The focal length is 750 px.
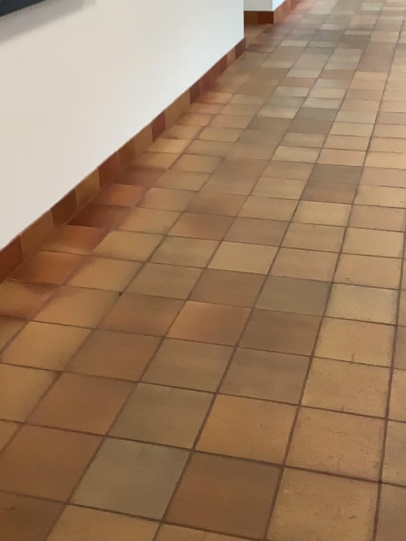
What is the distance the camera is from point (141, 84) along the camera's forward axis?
4146 millimetres

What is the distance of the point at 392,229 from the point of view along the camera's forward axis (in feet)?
10.6

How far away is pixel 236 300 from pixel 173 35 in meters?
2.42

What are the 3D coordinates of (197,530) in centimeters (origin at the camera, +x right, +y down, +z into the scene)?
(-1, 61, 185)

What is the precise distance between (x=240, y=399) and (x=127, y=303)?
2.25 ft

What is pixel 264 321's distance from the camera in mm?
2641

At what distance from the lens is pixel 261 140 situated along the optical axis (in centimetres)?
425

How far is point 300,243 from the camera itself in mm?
3142

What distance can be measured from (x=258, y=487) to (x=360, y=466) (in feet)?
0.92

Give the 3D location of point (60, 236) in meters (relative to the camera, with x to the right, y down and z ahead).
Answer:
(-0.62, -0.15, 3.27)

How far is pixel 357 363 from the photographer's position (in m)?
2.40

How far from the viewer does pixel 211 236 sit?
324 centimetres

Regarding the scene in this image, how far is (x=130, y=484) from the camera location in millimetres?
1983

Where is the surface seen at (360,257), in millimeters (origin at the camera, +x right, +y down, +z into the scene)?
(636, -51, 3015)

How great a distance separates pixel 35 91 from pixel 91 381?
4.24ft

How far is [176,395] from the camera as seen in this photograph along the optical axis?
2.31 m
